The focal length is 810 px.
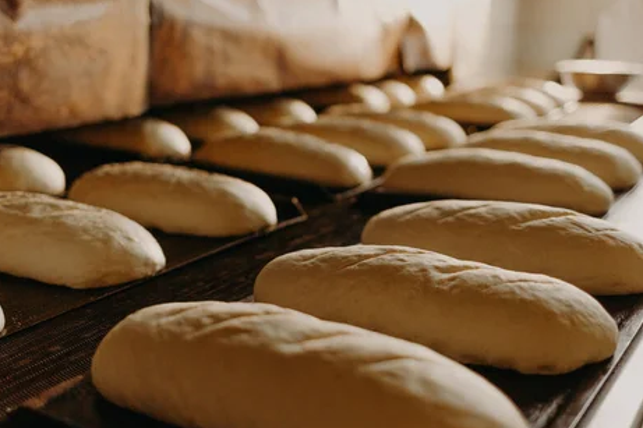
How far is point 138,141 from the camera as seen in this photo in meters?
2.44

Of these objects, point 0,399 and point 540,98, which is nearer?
point 0,399

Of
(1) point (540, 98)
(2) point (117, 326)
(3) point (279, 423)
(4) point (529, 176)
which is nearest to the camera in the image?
(3) point (279, 423)

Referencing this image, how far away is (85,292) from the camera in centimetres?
147

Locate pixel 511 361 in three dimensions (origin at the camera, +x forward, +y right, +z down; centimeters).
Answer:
(113, 26, 21)

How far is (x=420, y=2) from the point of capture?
4150mm

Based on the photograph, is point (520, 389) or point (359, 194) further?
point (359, 194)

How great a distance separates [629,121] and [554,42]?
11.3ft

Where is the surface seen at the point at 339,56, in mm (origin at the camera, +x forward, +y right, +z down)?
(3473, 77, -671)

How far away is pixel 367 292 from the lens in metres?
1.24

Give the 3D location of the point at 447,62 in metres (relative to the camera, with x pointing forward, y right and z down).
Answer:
(4.54, 0.70, -0.84)

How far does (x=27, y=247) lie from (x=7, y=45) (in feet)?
2.16

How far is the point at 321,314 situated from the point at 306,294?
0.04 m

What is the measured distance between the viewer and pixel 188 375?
3.14ft

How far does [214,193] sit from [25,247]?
457mm

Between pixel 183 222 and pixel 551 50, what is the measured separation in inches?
230

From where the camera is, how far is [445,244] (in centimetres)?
160

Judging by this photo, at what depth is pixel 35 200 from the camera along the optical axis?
168 centimetres

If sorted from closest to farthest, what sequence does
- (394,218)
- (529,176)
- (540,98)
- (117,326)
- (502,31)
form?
(117,326), (394,218), (529,176), (540,98), (502,31)

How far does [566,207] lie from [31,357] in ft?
4.34

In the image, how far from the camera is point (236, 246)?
1779 millimetres

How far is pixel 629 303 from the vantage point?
4.69 ft

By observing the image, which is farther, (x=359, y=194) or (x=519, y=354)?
(x=359, y=194)
